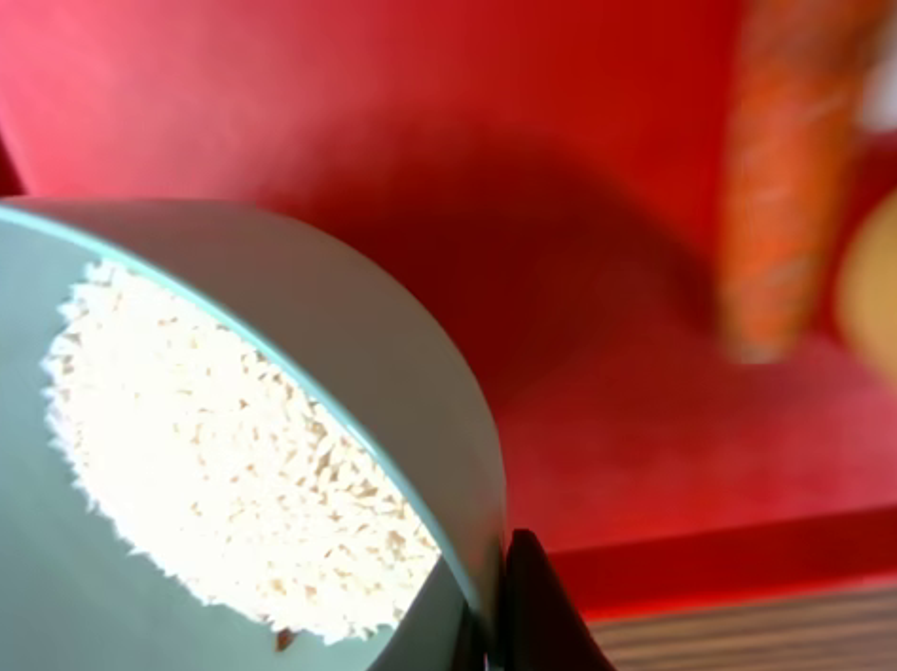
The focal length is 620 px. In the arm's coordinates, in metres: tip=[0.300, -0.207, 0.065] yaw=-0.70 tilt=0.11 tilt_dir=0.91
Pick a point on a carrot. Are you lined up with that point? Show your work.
Carrot: at (808, 40)
Spot straight below the gripper: (498, 378)
Gap right in the image ~ 0.056 m
Gap up in the image ~ 0.078 m
Image right, in the arm's axes = (cos(yaw), sin(yaw)) = (cos(-0.70), sin(-0.70)) = (0.765, -0.644)
Image up, in the arm's axes = (-sin(yaw), cos(yaw)) = (0.644, 0.765)
Move = gap right * image right + gap up * image up = 0.056 * (0.765, -0.644) + 0.078 * (0.644, 0.765) = (0.093, 0.024) m
Goal = tip + move = (0.300, -0.207) + (0.093, 0.024) = (0.393, -0.183) m
Distance to move = sqrt(0.093**2 + 0.024**2) = 0.096 m
Lined up (within 0.02 m)? 0.096 >= 0.02, so no
